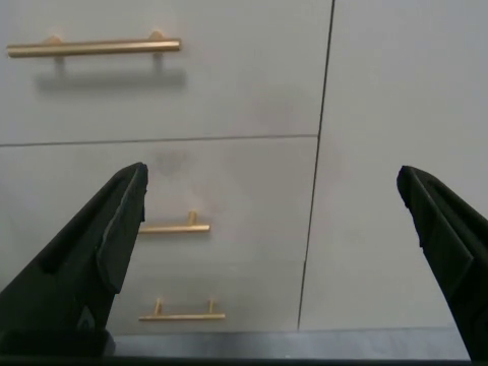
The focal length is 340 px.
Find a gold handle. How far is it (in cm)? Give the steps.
Pixel: (52, 49)
Opposite edges: (6, 48), (180, 40)
Size in pixels = sqrt((180 - 6)^2 + (48 - 40)^2) = 174 px
Real size: about 13.9 cm
Depth = focal length * real size / size in pixels = 340 * 13.9 / 174 = 27.2 cm
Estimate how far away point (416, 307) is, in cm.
63.1
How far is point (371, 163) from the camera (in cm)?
39.4
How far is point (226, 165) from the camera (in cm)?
38.6
